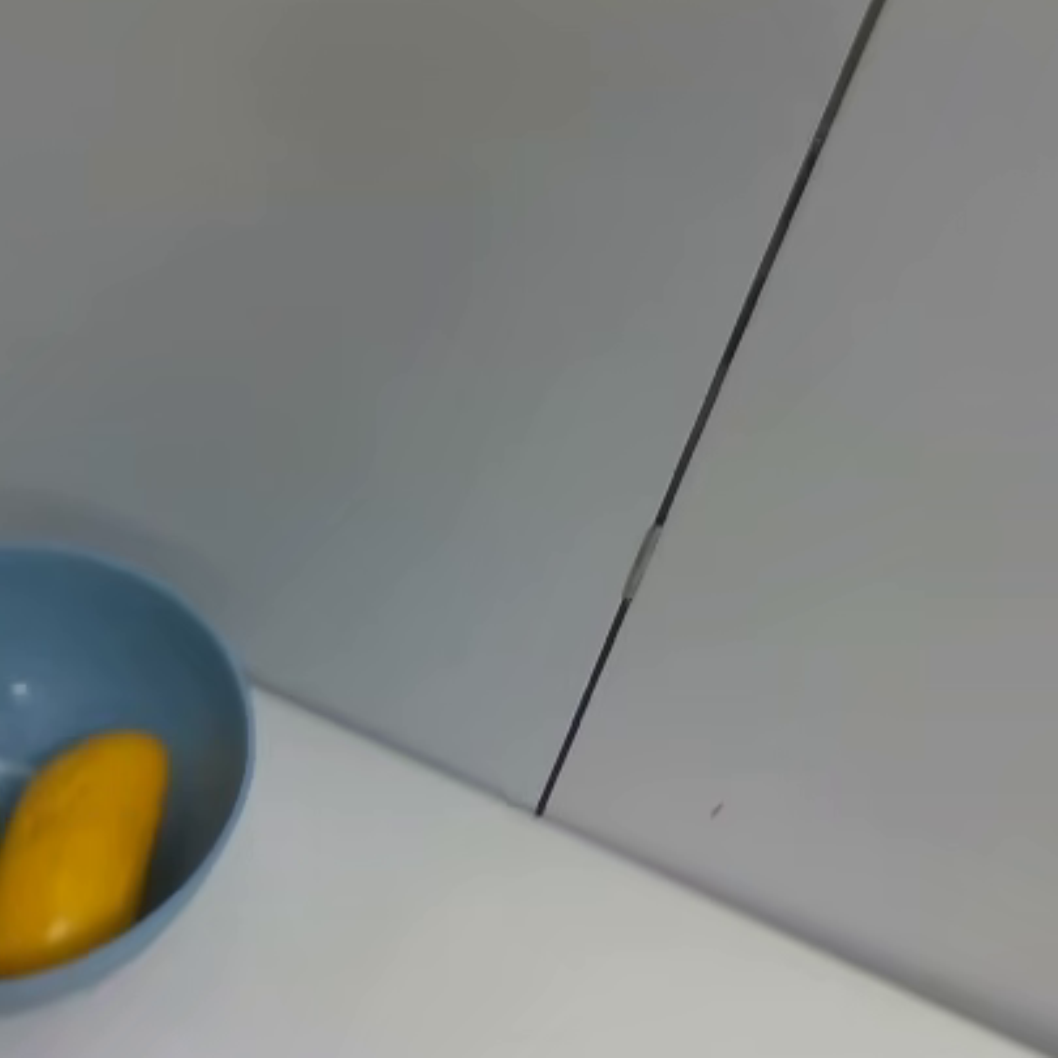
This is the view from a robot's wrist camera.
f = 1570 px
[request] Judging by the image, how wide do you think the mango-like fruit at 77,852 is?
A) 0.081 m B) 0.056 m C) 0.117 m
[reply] B
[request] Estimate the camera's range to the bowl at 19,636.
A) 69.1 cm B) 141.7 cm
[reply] A
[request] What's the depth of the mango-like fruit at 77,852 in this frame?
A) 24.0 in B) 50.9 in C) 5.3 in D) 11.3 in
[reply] A
